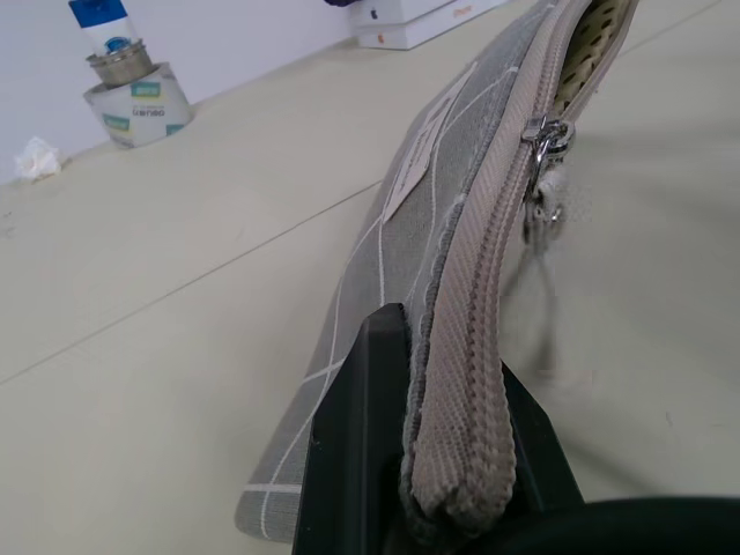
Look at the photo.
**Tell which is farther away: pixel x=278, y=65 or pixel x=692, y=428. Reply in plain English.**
Pixel x=278, y=65 is the more distant one.

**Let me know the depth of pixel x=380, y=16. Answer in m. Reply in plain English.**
0.503 m from the camera.

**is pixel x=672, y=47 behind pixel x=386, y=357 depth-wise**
yep

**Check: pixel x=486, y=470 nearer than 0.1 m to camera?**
yep

